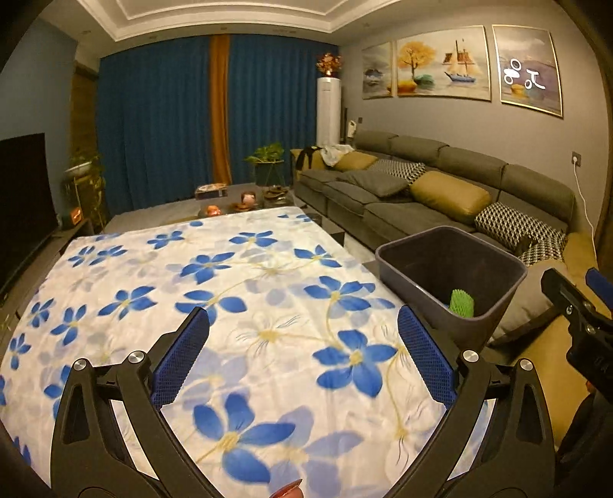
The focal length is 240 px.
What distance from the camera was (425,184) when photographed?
5.431ft

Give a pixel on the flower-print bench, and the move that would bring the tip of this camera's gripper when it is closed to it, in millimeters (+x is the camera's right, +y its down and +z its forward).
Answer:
(229,292), offset (-119, 43, 227)

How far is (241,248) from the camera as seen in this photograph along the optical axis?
488 millimetres

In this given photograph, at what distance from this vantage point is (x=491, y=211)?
1157 mm

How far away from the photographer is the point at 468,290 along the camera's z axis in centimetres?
41.4

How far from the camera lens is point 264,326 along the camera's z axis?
0.972ft

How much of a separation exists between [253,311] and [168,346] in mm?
257

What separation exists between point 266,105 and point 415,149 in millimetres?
2197

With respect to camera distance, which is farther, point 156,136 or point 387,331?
point 156,136

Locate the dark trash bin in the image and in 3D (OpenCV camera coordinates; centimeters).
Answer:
(494,306), at (24.8, 8.2, 22.0)

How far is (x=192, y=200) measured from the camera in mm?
2985

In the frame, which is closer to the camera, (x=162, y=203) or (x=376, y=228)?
(x=376, y=228)

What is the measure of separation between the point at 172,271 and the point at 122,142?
3.265 meters

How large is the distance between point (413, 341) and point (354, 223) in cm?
178.0

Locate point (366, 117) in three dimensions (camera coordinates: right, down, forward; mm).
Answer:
(859, -1731, 2801)

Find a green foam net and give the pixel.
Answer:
[462, 302]

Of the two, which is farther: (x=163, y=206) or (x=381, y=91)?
(x=163, y=206)

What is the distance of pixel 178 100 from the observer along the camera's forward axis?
94.25 inches

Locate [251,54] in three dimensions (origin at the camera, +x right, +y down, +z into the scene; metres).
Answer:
(-0.751, -2.715, 2.465)

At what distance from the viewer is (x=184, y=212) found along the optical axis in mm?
2593
